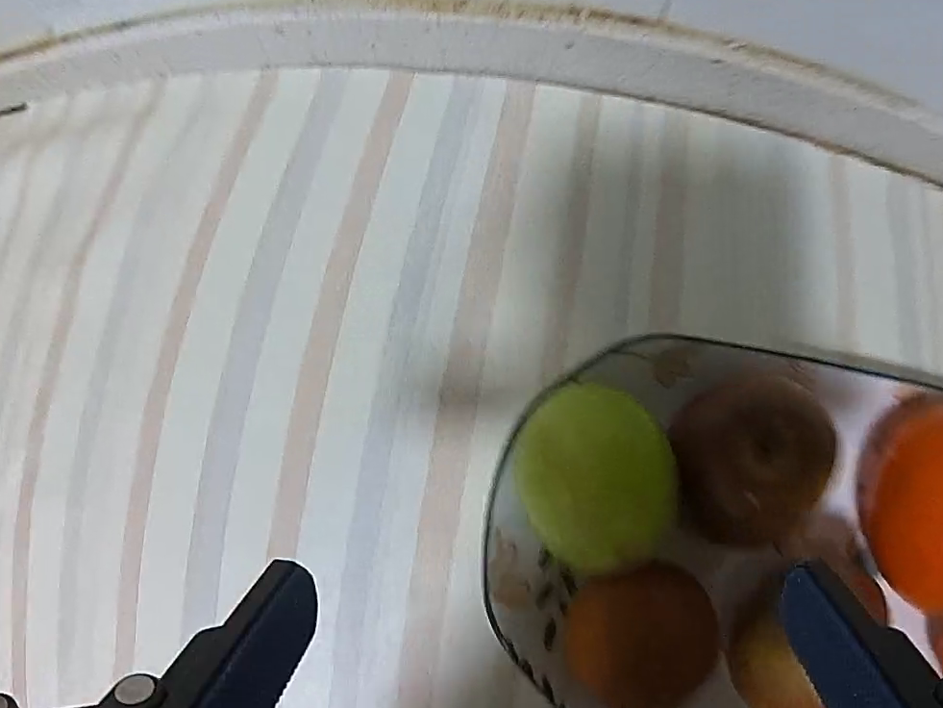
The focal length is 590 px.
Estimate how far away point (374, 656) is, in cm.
21.6
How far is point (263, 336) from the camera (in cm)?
24.0
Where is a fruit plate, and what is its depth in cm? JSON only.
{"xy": [529, 590], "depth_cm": 19.9}
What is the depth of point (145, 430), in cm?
22.6
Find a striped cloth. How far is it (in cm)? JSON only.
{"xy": [245, 320], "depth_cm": 24.0}
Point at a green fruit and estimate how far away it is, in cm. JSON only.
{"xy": [592, 455], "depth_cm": 17.8}
